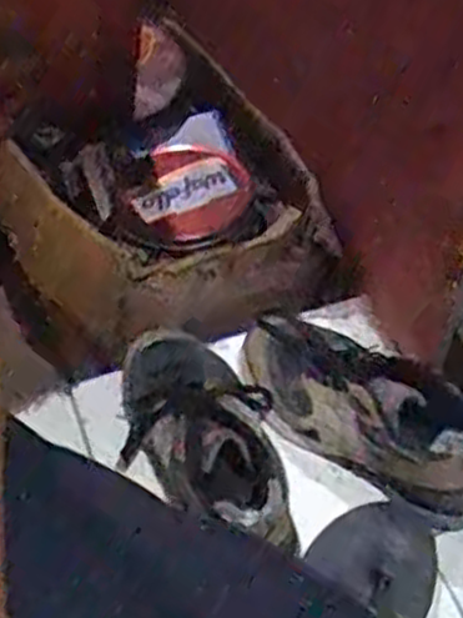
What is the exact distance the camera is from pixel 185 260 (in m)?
0.956

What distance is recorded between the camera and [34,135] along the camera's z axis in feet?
3.320

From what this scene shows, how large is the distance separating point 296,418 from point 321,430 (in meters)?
0.026

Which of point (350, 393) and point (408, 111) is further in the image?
point (350, 393)

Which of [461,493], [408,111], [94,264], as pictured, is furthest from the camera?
[94,264]

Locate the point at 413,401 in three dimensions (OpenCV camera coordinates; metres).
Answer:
(0.159, 0.081, 0.796)

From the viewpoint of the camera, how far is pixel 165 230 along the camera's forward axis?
3.139ft

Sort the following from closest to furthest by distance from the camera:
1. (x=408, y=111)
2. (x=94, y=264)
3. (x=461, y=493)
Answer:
1. (x=408, y=111)
2. (x=461, y=493)
3. (x=94, y=264)

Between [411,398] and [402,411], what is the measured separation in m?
0.014

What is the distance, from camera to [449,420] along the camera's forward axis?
77.9 cm

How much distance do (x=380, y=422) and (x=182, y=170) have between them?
13.11 inches

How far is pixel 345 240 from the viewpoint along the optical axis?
35.99 inches

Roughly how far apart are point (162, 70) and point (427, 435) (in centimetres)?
50.5

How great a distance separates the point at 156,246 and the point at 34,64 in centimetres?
22.7

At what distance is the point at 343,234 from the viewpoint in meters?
0.913

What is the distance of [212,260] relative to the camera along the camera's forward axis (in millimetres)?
955

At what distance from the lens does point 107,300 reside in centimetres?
91.0

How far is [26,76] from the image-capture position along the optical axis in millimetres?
977

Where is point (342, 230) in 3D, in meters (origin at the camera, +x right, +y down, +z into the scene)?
(0.112, -0.079, 0.912)

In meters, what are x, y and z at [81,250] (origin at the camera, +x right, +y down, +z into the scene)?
(-0.153, -0.060, 0.941)

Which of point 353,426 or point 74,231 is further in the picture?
point 74,231

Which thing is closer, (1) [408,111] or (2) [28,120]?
(1) [408,111]

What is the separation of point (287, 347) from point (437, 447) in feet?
0.553
